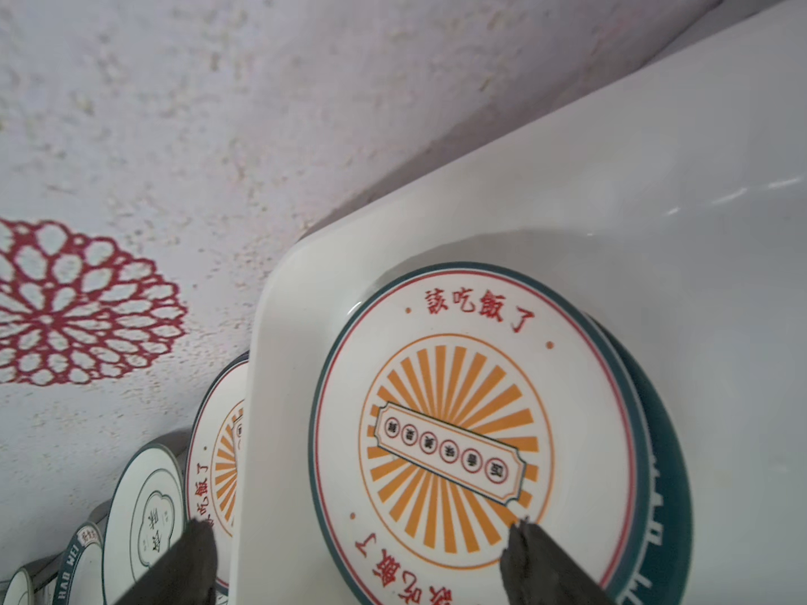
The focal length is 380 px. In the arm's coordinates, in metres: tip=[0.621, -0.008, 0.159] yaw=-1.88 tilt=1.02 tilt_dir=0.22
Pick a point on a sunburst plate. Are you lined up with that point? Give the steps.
Sunburst plate: at (462, 458)
Going straight down, the gripper lands at: (517, 515)
Offset right in the image ≈ -0.023 m
Offset up in the image ≈ 0.024 m
Image right, in the arm's axes = (cos(yaw), sin(yaw)) = (cos(-1.88), sin(-1.88)) = (-0.304, -0.953)
Image up, in the arm's axes = (-sin(yaw), cos(yaw)) = (0.953, -0.304)
Move = offset right × image right + offset up × image up = -0.023 × (-0.304, -0.953) + 0.024 × (0.953, -0.304) = (0.030, 0.015) m
New position = tip + move = (0.621, -0.008) + (0.030, 0.015) = (0.651, 0.007) m
Distance to move = √(0.030² + 0.015²) = 0.034 m
Lined up (within 0.02 m)? 0.034 ≥ 0.02, so no
